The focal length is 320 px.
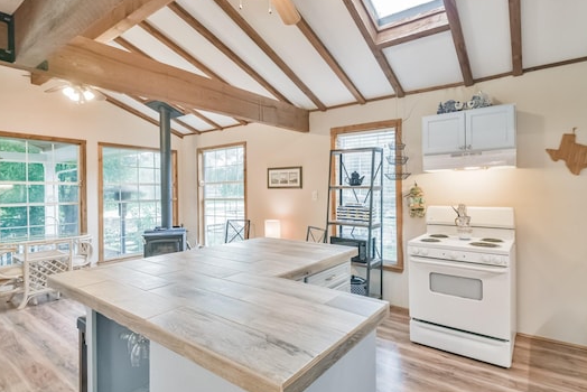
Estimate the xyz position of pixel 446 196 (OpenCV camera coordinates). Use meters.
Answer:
(1.64, 0.01, 3.28)

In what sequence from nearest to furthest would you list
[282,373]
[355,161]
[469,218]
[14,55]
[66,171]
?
[282,373]
[14,55]
[469,218]
[355,161]
[66,171]

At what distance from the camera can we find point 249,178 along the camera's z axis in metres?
5.41

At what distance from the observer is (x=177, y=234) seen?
488cm

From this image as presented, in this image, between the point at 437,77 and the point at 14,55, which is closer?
the point at 14,55

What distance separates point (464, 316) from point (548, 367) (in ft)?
2.32

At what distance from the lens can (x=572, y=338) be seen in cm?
266

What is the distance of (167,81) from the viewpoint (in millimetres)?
2901

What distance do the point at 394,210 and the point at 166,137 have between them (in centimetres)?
362

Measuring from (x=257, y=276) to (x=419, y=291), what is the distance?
1.86 meters

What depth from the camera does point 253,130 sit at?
5.30m

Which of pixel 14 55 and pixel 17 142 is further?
pixel 17 142

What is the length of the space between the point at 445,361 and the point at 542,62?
2.73 meters

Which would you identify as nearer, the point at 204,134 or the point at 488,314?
the point at 488,314

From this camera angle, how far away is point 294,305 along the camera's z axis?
1.13 metres

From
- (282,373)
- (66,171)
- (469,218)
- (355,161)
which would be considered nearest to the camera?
(282,373)

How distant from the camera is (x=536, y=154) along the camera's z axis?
9.10 ft

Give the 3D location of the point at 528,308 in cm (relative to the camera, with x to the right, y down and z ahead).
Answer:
(221, 106, 286)

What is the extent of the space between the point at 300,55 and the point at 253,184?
8.24ft

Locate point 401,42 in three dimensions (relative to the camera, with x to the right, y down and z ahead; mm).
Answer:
(973, -1379, 2777)

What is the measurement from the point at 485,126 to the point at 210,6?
8.94 feet

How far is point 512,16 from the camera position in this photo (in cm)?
225

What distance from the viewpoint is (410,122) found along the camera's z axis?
3.54 metres
